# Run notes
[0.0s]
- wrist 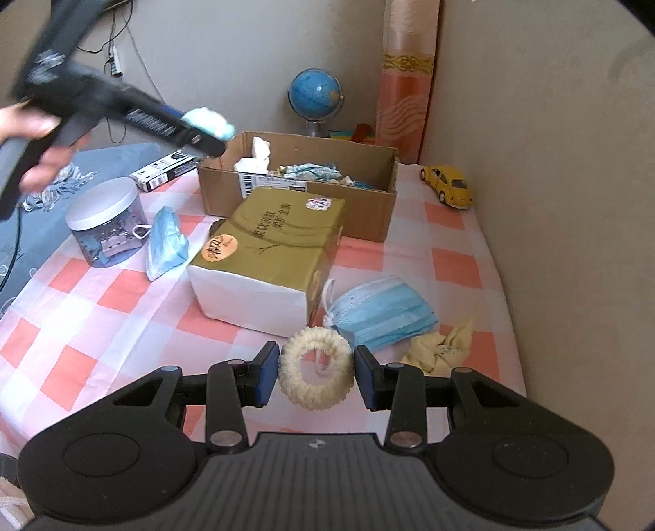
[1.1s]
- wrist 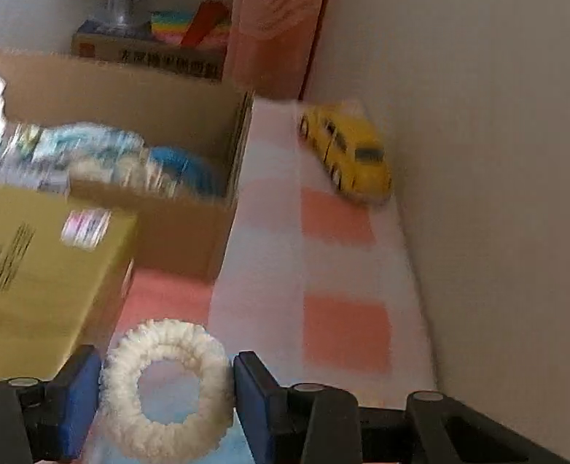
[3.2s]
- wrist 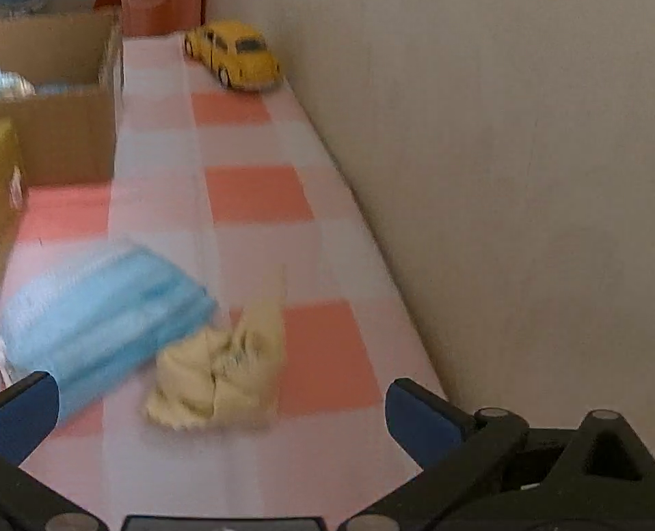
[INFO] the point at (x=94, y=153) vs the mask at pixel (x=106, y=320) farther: point at (x=94, y=153)
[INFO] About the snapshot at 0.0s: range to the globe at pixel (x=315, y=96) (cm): 96
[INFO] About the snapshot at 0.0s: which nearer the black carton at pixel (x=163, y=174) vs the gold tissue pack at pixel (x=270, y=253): gold tissue pack
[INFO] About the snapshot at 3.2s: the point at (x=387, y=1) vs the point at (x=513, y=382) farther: point at (x=387, y=1)
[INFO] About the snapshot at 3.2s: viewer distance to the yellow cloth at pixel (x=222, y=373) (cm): 17
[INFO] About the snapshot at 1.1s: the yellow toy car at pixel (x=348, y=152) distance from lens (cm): 43
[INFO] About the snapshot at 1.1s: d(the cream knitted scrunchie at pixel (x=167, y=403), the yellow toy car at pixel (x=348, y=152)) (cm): 26
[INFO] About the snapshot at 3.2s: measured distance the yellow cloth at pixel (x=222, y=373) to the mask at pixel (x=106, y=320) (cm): 5
